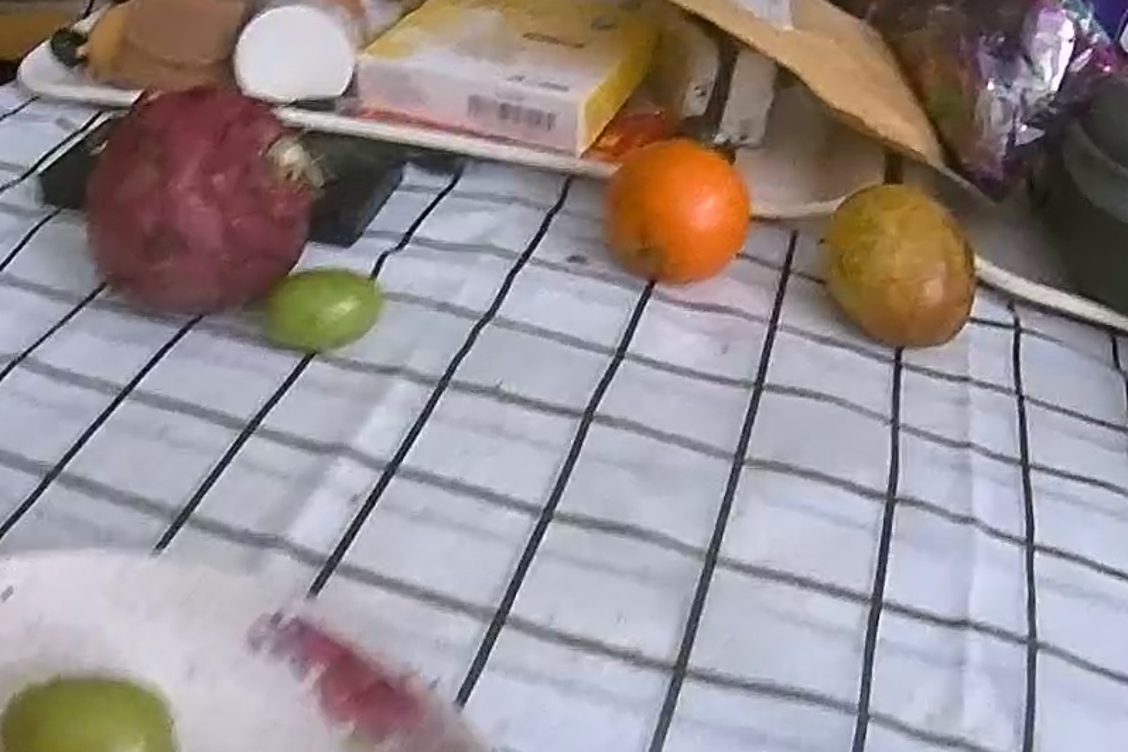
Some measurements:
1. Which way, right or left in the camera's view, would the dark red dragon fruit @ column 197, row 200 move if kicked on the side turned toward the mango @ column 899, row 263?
Left.
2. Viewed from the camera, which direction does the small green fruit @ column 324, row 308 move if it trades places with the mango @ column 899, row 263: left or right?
Right.
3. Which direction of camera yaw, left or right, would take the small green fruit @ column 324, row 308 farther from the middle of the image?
Right.
